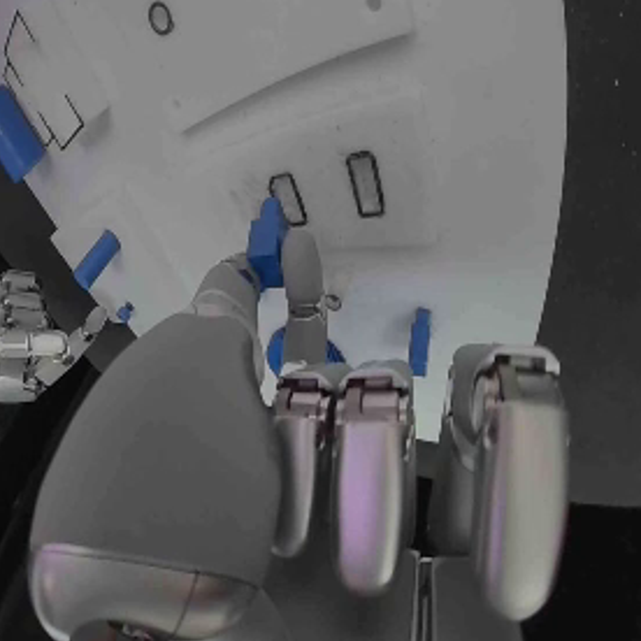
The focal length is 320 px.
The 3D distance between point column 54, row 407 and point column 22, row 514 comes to 366 mm.
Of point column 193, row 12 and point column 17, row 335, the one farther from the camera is point column 17, row 335.
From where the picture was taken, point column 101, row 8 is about 95 mm away.
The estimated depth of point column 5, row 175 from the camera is 215 mm.
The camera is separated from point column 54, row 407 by 904 mm.
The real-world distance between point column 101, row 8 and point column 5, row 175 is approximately 270 mm.
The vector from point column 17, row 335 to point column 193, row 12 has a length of 261 mm.
